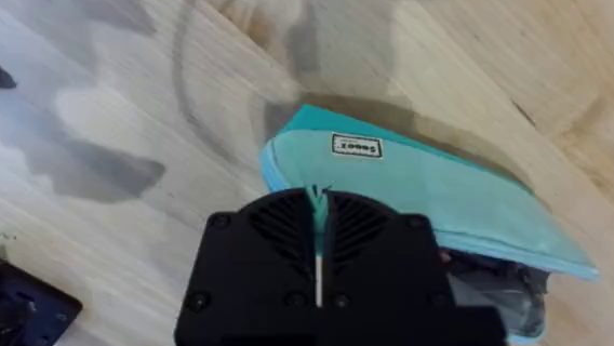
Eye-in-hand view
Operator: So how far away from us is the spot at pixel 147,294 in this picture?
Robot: Roughly 14.4 inches.
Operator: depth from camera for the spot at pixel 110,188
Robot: I'd estimate 12.4 inches.
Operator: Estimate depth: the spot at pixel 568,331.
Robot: Roughly 15.2 inches.
